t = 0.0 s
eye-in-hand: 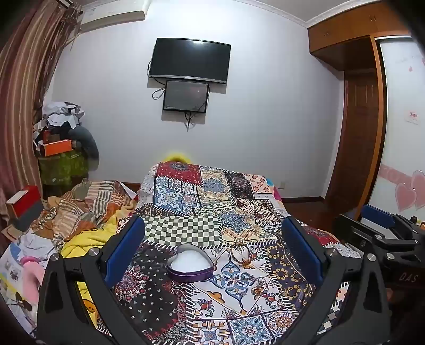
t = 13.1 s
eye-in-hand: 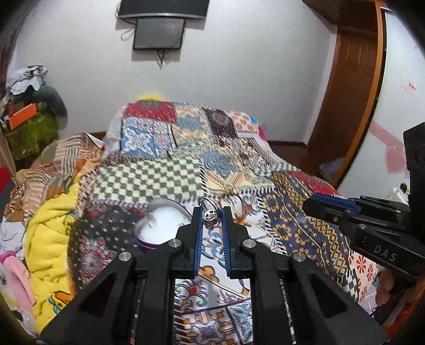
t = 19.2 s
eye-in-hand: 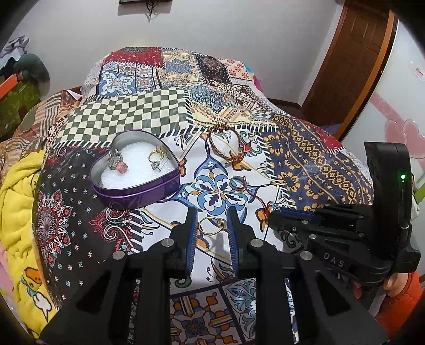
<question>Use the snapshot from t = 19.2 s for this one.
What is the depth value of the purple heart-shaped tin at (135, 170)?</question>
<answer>Close to 0.17 metres.</answer>
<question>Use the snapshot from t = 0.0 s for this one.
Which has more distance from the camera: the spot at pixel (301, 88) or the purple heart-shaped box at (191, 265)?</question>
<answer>The spot at pixel (301, 88) is the farther one.</answer>
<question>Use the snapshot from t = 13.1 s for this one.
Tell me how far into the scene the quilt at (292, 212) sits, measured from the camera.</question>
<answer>0.32 metres, roughly.</answer>
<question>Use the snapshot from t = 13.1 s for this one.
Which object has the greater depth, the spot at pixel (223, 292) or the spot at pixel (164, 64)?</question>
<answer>The spot at pixel (164, 64) is more distant.</answer>
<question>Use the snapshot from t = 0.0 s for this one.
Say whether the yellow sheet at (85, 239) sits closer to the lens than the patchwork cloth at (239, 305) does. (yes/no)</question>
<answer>No.</answer>
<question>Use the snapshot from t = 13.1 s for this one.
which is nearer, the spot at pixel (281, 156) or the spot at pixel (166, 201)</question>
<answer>The spot at pixel (166, 201), it seems.</answer>
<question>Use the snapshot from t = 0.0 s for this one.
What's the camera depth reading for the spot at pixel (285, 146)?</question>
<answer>Approximately 1.75 metres.</answer>
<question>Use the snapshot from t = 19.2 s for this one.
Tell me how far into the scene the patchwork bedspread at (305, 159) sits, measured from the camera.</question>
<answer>0.26 metres from the camera.</answer>
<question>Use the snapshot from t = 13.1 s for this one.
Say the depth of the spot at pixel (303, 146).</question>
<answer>Looks like 2.19 metres.</answer>
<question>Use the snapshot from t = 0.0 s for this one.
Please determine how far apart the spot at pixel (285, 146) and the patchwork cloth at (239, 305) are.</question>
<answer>Straight line: 1.79 metres.</answer>
